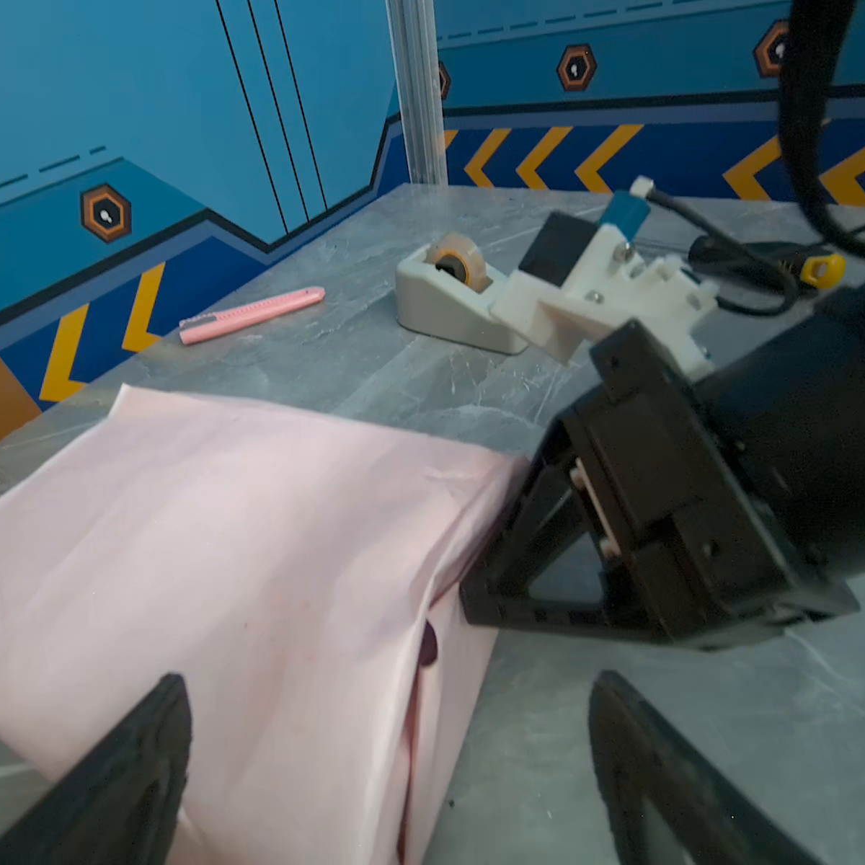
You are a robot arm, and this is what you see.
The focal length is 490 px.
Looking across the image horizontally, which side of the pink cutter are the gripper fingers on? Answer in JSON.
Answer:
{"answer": "right"}
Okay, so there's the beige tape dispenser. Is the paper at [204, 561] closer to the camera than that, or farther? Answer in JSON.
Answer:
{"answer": "closer"}
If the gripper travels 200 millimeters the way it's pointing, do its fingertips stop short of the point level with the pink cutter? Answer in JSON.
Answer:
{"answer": true}
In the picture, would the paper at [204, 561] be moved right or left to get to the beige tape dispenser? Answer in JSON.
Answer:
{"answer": "right"}
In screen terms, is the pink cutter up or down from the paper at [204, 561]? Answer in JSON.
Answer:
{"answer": "up"}
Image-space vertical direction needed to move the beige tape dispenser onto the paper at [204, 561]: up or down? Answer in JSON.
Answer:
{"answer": "down"}
